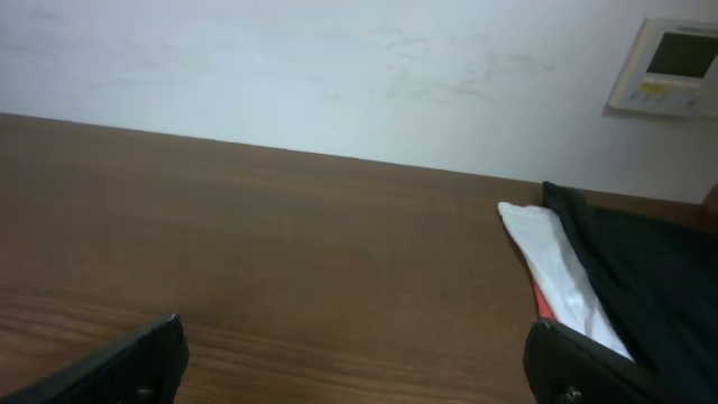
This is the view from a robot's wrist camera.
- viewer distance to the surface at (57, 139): 0.581 m
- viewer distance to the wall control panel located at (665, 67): 0.530 m
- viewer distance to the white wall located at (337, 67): 0.574 m
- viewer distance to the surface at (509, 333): 0.324 m
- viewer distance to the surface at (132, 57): 0.588 m
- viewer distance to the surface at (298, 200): 0.492 m
